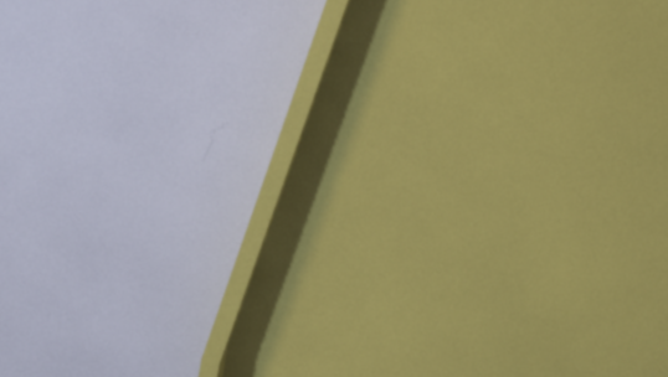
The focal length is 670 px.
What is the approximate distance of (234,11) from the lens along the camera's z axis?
0.128 metres

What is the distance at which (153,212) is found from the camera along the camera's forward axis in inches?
5.30

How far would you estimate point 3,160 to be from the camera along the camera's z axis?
13.4 centimetres

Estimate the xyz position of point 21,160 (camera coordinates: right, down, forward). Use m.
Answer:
(-0.063, -0.006, 0.134)

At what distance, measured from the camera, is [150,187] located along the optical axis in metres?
0.134

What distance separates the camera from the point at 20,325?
13.9 centimetres

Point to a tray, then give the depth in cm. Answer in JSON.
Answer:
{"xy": [556, 195], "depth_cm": 12.9}

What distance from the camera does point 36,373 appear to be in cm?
14.1

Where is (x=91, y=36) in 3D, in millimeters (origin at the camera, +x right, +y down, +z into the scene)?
(-47, -30, 129)

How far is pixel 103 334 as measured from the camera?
139mm

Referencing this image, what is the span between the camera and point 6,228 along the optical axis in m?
0.136
